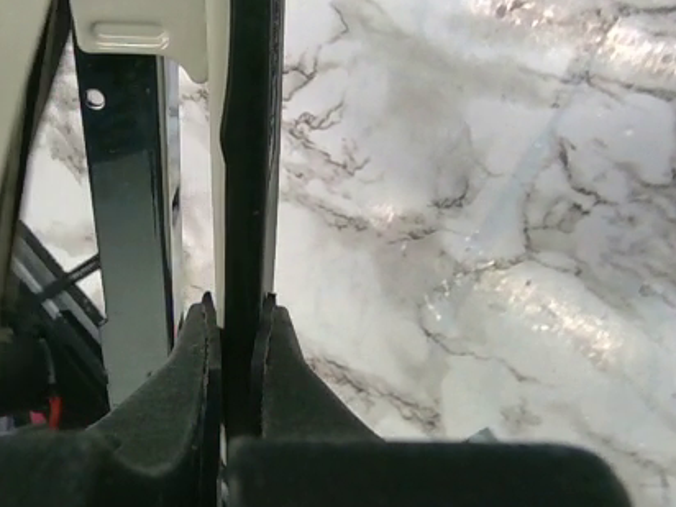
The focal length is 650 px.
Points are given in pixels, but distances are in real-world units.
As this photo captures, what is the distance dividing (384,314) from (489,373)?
0.182 feet

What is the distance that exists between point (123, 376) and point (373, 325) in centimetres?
18.7

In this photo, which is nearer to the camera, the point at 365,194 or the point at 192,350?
the point at 192,350

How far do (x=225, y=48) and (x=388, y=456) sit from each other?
0.232ft

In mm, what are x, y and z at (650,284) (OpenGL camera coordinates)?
(111, -11, -242)

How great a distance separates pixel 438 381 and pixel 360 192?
0.095 m

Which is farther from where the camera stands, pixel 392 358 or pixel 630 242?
pixel 392 358

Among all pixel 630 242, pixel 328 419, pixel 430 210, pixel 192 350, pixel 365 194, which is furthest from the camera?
pixel 365 194

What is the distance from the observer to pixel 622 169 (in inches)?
9.63

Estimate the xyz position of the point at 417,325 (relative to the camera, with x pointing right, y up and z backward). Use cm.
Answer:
(3.6, -3.3, -30.0)

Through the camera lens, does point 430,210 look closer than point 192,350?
No

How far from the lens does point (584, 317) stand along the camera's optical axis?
0.257 metres

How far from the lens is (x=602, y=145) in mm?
248

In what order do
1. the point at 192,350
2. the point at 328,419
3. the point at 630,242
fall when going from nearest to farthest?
the point at 328,419
the point at 192,350
the point at 630,242

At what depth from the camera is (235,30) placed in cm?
8.8

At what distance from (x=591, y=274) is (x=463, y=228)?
0.055 m

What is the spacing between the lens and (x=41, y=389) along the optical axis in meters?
0.479

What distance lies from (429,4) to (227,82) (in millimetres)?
217

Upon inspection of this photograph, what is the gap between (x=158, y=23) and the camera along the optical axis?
0.306 ft

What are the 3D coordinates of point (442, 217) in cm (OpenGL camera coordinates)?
(4.5, 1.6, -28.9)

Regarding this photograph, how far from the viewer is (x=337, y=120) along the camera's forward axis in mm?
318

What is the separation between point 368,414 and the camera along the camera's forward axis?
0.321 m

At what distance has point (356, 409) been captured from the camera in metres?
0.324
